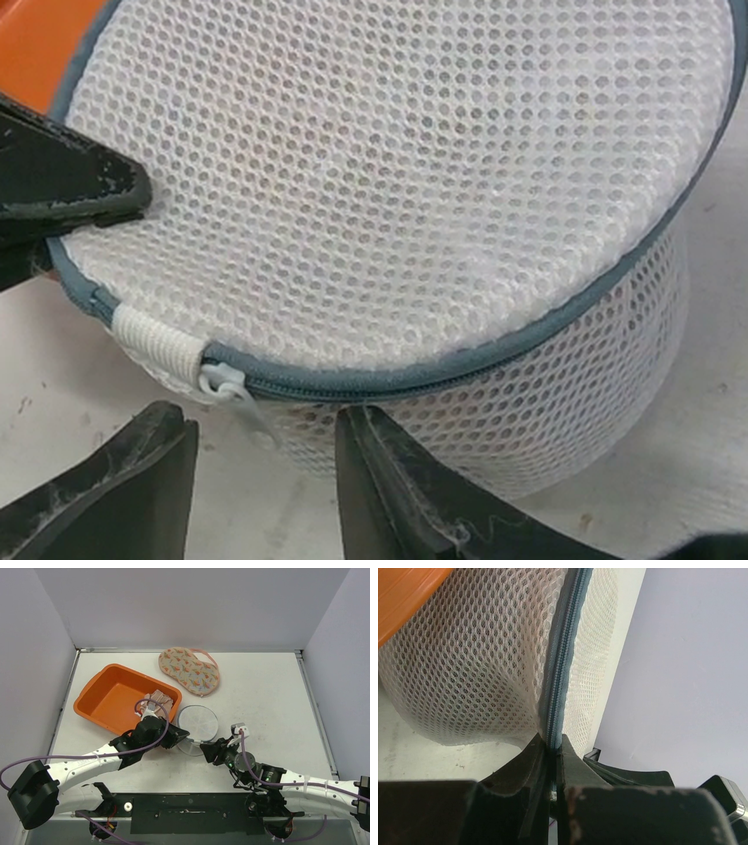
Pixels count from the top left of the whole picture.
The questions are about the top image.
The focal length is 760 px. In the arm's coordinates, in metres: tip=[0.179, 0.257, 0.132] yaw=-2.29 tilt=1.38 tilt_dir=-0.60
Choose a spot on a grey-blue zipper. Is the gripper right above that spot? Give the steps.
Grey-blue zipper: at (520, 354)
Spot straight below the gripper: (278, 427)
Gap right in the image ≈ 0.049 m
Gap up in the image ≈ 0.008 m
Image right, in the arm's axes = (cos(yaw), sin(yaw)) = (cos(-2.29), sin(-2.29)) = (-0.659, -0.752)
Image up, in the arm's axes = (-sin(yaw), cos(yaw)) = (0.752, -0.659)
Move = gap right · image right + gap up · image up = 0.049 · (-0.659, -0.752) + 0.008 · (0.752, -0.659) = (-0.026, -0.042) m
Target = tip + move = (0.179, 0.257) + (-0.026, -0.042) = (0.153, 0.215) m
Distance to move = √((-0.026)² + (-0.042)²) = 0.049 m
Lined up (within 0.02 m)? 0.049 ≥ 0.02, so no
